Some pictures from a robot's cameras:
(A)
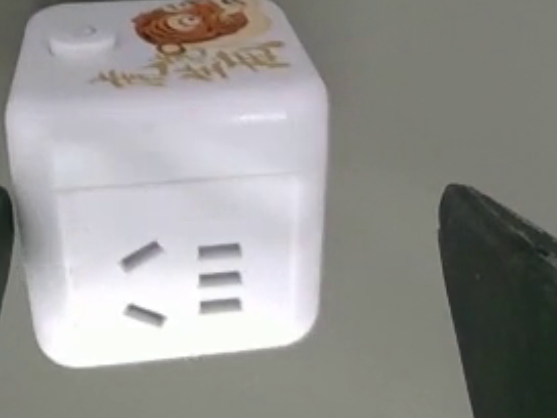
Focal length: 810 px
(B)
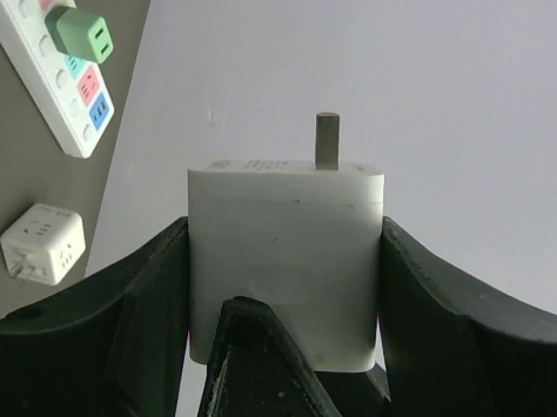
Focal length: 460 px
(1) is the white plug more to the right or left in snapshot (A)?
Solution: Left
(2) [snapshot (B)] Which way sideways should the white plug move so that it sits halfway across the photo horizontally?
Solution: Right
